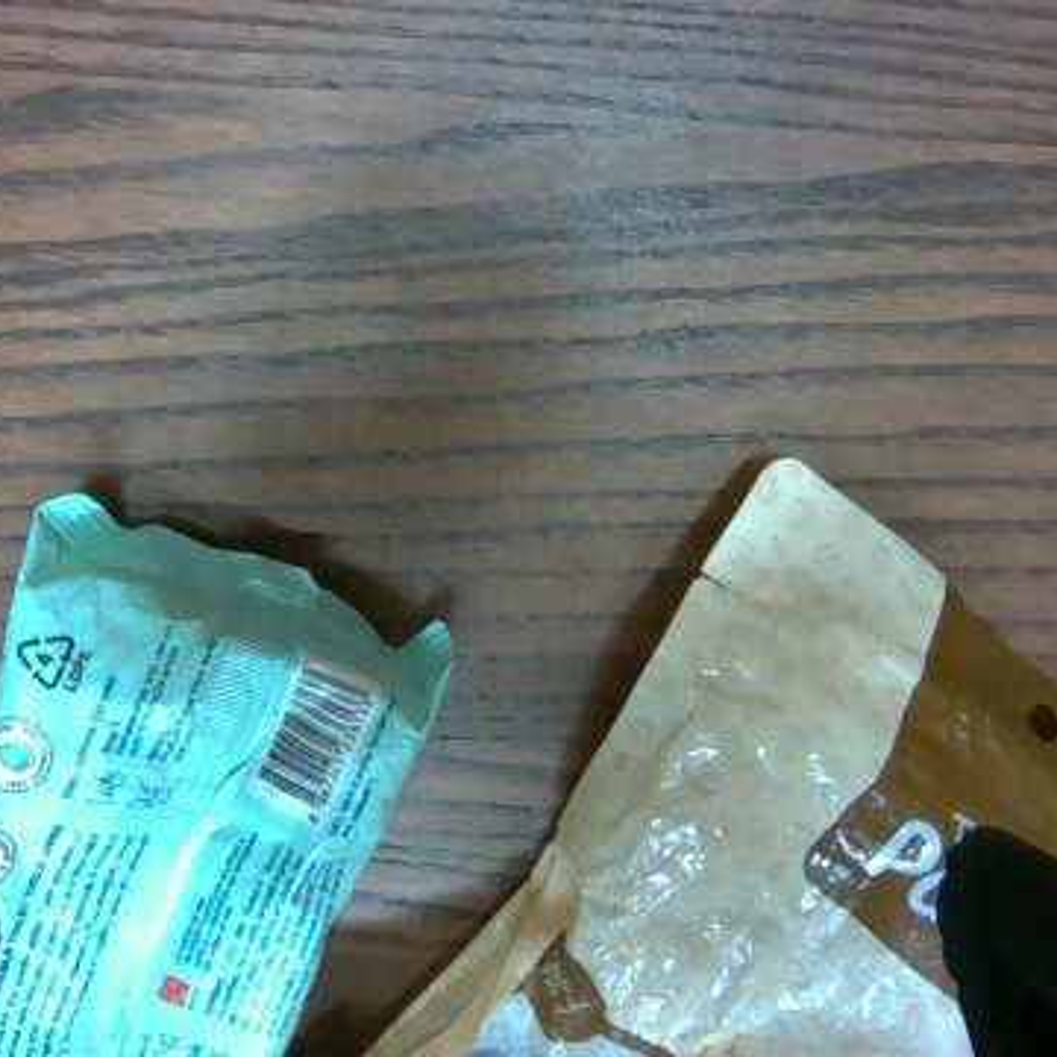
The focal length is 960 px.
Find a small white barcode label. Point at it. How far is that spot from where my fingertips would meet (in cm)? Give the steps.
Where the fingertips would meet: at (485, 874), depth ~ 9.5 cm
Small white barcode label: at (336, 700), depth ~ 16.8 cm
Ahead = object depth - fingertip depth = 16.8 - 9.5 = 7.3 cm
Right of the fingertips ~ -2.7 cm
Down from the fingertips ~ -0.4 cm
Straight-line distance = sqrt(ahead**2 + right**2 + down**2) = sqrt(7.3**2 + (-2.7)**2 + (-0.4)**2) = 7.8 cm
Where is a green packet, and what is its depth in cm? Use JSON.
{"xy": [212, 709], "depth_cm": 16.6}
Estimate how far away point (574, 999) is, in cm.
18.2
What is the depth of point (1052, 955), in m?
0.077
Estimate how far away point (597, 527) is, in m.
0.184
